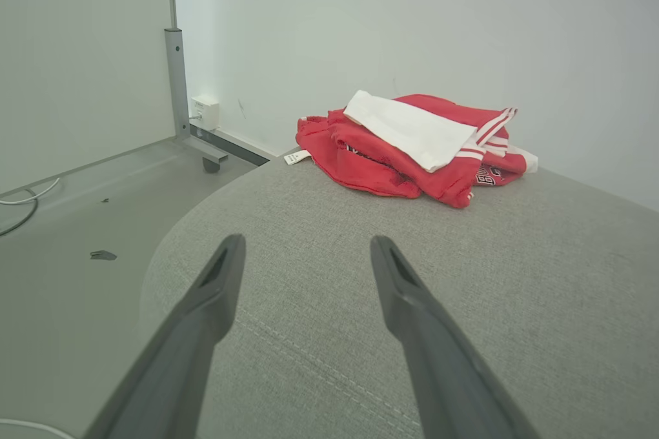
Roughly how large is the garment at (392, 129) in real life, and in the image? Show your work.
Actual size ≈ 12.9 cm
Edges: (344, 112), (459, 152)
Size in the image = √((459 - 344)² + (152 - 112)²) = 122 px
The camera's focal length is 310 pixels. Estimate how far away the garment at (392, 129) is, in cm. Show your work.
Depth = focal length × actual size / size in the image = 310 × 12.9 / 122 = 32.8 cm
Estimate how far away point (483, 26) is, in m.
0.586
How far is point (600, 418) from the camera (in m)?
0.185
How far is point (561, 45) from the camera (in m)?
0.537
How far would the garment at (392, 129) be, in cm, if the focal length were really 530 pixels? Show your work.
Depth = focal length × actual size / size in the image = 530 × 12.9 / 122 = 56.0 cm
